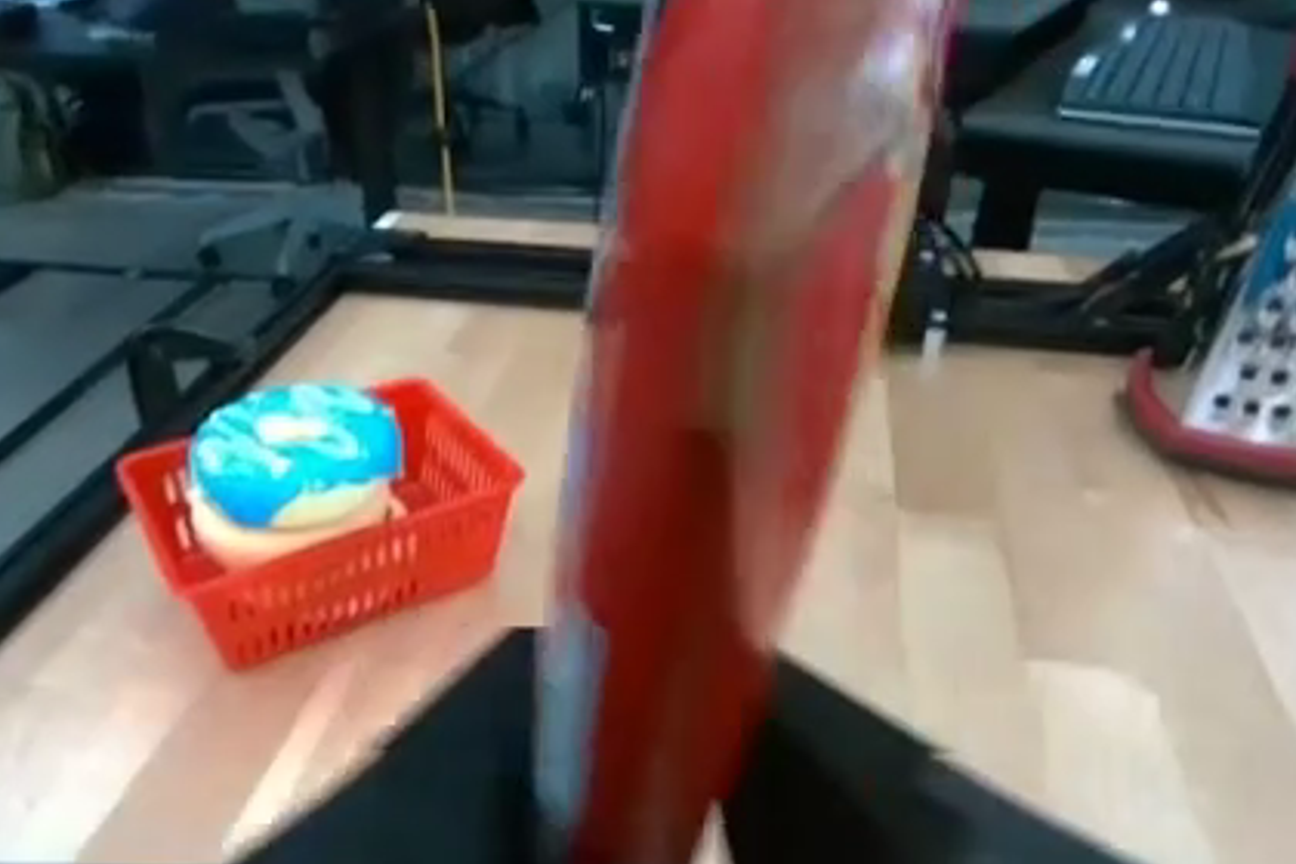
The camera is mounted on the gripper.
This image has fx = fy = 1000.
[request] If you read the photo like a line of English text, does the blue-frosted donut come after or before the middle?
[reply] Before.
[request] Would the centre of the photo get closer to the blue-frosted donut if the blue-frosted donut were nudged slightly rightward?
[reply] Yes.
